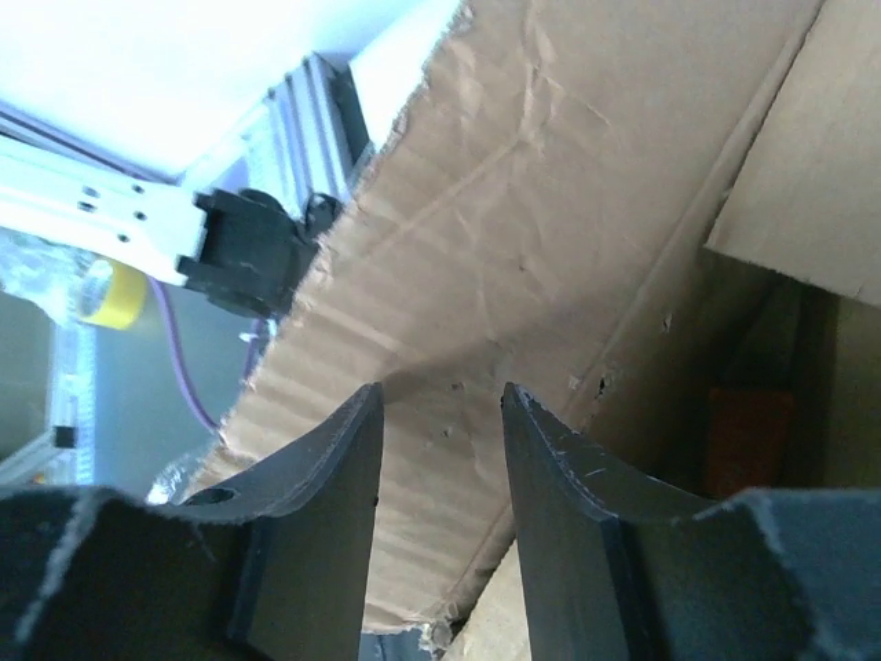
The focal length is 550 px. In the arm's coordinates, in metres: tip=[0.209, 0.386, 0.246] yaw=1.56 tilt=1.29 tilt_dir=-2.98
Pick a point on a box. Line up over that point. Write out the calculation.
Box: pixel (518, 241)
Where the gripper would land: (468, 403)
Gap right in the picture ≈ 0.024 m
Gap up in the picture ≈ 0.043 m
Picture right, in the arm's axes = (cos(yaw), sin(yaw)) = (cos(1.56), sin(1.56)) = (0.011, 1.000)
Picture up, in the arm's axes = (-sin(yaw), cos(yaw)) = (-1.000, 0.011)
Move = gap right × picture right + gap up × picture up = 0.024 × (0.011, 1.000) + 0.043 × (-1.000, 0.011) = (-0.043, 0.024) m
Target = tip + move = (0.209, 0.386) + (-0.043, 0.024) = (0.166, 0.410) m
Length of the move = √((-0.043)² + 0.024²) = 0.049 m
Already lined up (within 0.02 m)? 0.049 ≥ 0.02, so no
